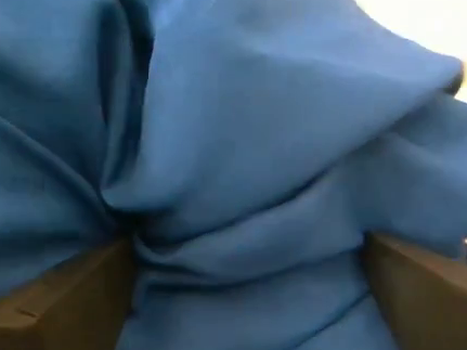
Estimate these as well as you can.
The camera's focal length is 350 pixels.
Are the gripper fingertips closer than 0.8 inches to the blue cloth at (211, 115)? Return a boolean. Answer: False
